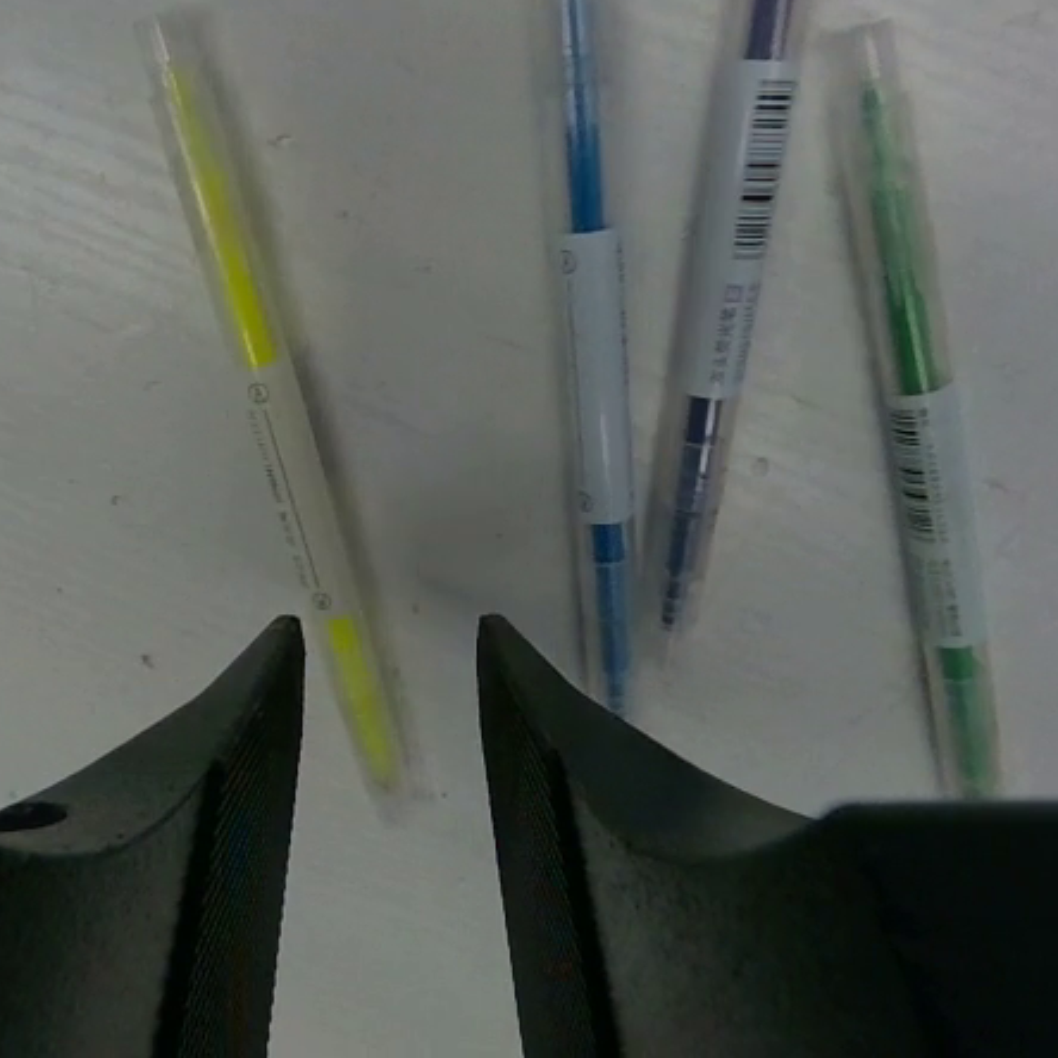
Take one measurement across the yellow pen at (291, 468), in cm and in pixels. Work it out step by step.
Physical span: about 14.9 cm
Edge pixels: (161, 15), (384, 791)
Span in pixels = sqrt((384 - 161)^2 + (791 - 15)^2) = 807 px
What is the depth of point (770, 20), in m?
0.13
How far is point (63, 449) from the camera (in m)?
0.17
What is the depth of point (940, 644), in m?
0.16
